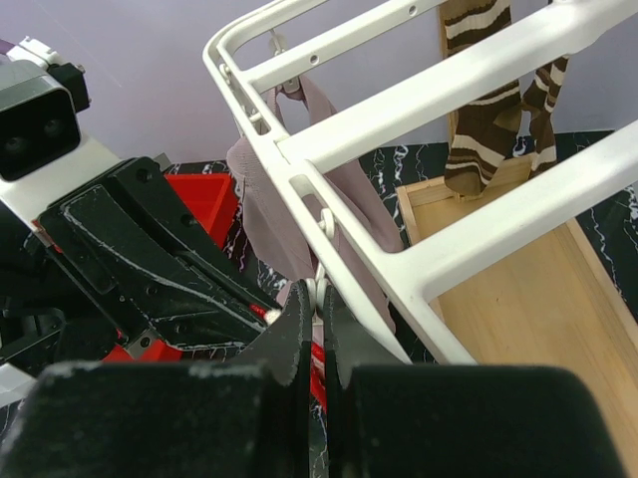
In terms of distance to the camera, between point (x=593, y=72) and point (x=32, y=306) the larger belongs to point (x=593, y=72).
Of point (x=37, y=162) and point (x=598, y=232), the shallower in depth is point (x=37, y=162).
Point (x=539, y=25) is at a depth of 0.198 metres.
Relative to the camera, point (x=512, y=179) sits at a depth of 0.668 metres.
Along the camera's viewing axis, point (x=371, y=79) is 0.675 metres out.
